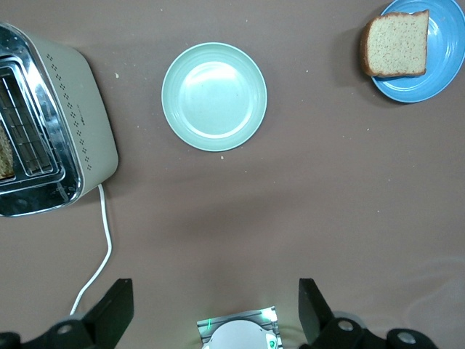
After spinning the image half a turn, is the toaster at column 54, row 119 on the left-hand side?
No.
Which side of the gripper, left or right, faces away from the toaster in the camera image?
Right.
